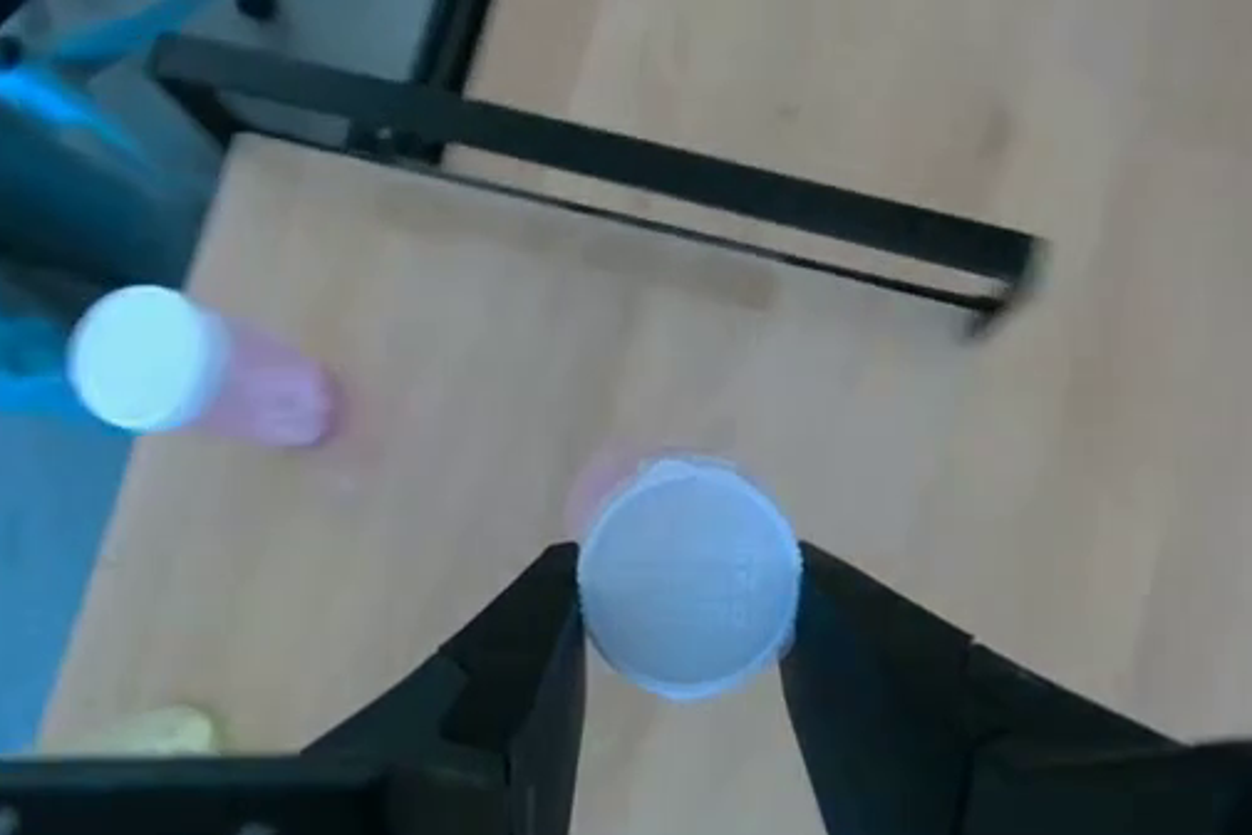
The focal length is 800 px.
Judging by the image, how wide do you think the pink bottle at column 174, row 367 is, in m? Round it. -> approx. 0.02 meters
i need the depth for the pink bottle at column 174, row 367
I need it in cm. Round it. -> approx. 14 centimeters
